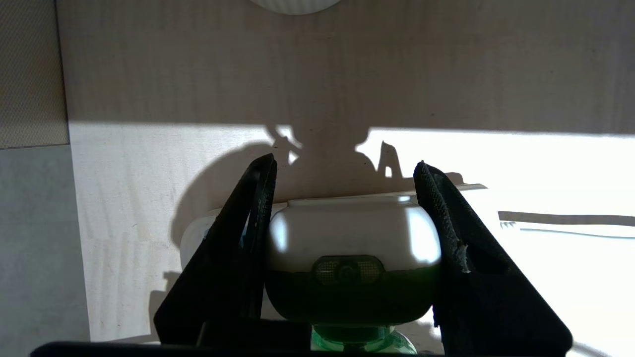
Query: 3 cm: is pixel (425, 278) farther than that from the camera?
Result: Yes
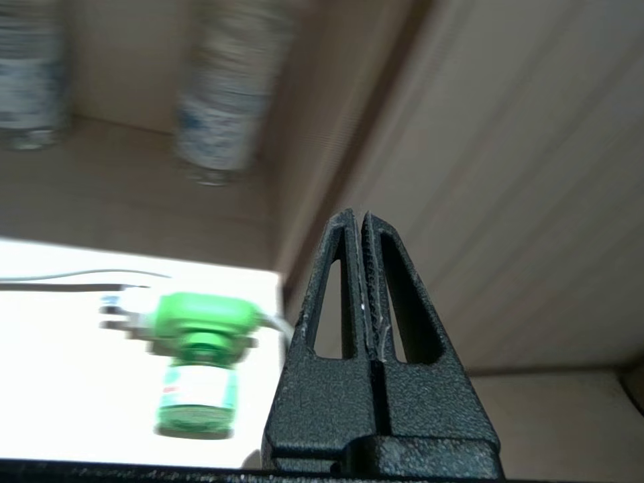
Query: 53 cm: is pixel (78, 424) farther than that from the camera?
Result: No
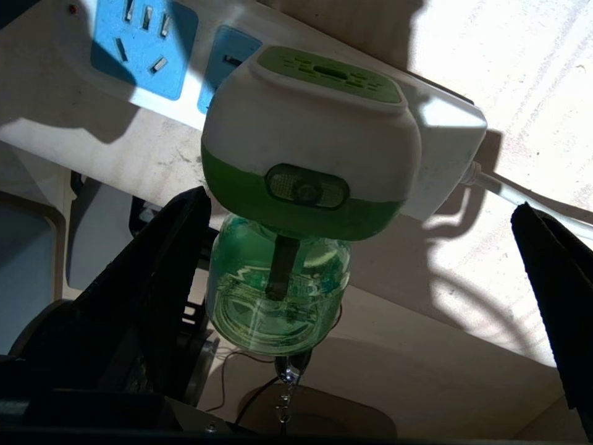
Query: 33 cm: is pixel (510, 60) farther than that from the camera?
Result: No
